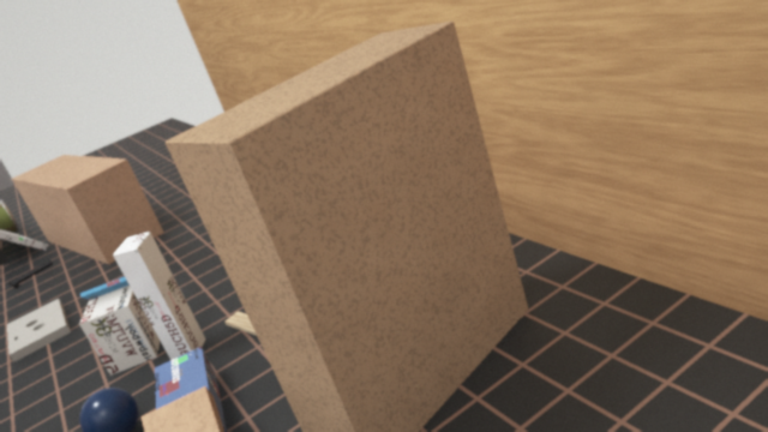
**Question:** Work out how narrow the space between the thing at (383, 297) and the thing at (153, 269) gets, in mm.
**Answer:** 189 mm.

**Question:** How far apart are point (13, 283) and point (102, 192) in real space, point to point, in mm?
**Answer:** 198 mm.

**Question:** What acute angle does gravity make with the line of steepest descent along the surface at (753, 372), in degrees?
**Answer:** 90 deg.

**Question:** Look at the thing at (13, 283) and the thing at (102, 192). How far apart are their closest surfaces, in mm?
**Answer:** 35 mm.

